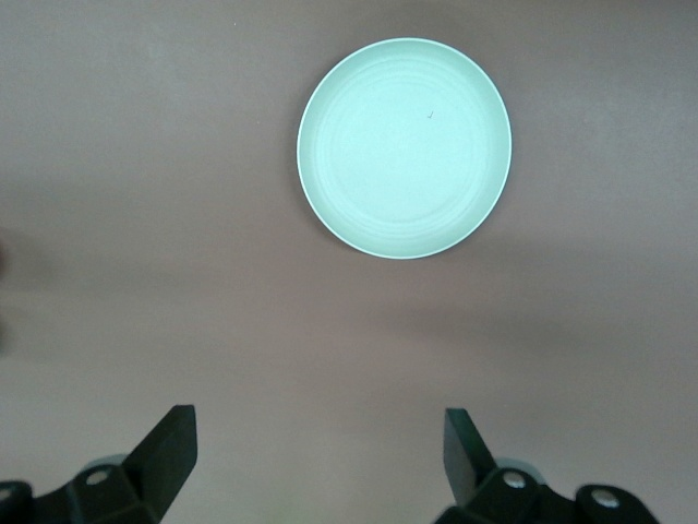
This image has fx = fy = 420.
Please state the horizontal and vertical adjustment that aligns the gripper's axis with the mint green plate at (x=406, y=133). right: 7.3cm, up: 16.5cm
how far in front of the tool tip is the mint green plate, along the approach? 31.3cm
